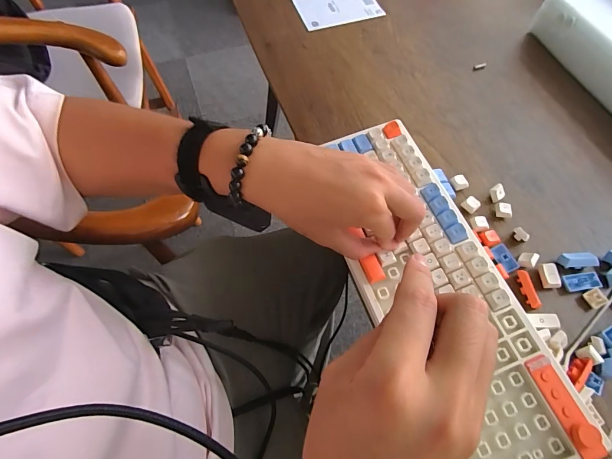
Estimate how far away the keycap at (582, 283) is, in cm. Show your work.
Edges: (562, 285), (600, 279)
Actual size ≈ 4.2 cm
Size in the image = √((600 - 562)² + (285 - 279)²) = 38 px
Focal length ≈ 340 px
Depth = focal length · actual size / size in the image = 340 · 4.2 / 38 = 37.6 cm
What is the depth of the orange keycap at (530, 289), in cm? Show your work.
Edges: (518, 269), (536, 309)
Actual size ≈ 4.7 cm
Size in the image = √((536 - 518)² + (309 - 269)²) = 44 px
Depth = focal length · actual size / size in the image = 340 · 4.7 / 44 = 36.3 cm
